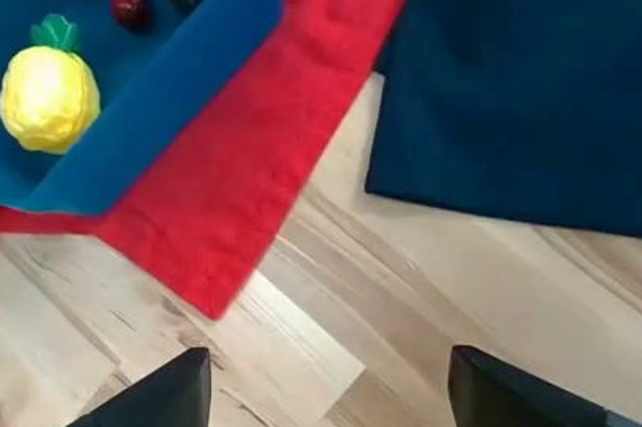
(1) Compute the x-y correction (gripper frame, no approach) needed to point the gripper at the navy cloth at (x=585, y=107). Use cm.
Solution: right 12.8 cm / up 4.6 cm
(2) What lateral offset separates the yellow toy pineapple at (x=50, y=91) from the gripper's fingertips? Use cm.
Solution: left 12.8 cm
(3) Determine if the end effector, advanced 7 cm along its pointing direction, would still be short of the navy cloth at (x=585, y=107). (yes/no)
Solution: yes
(4) How far away from the viewer does the yellow toy pineapple at (x=50, y=91) sit? Use cm.
Solution: approx. 25.4 cm
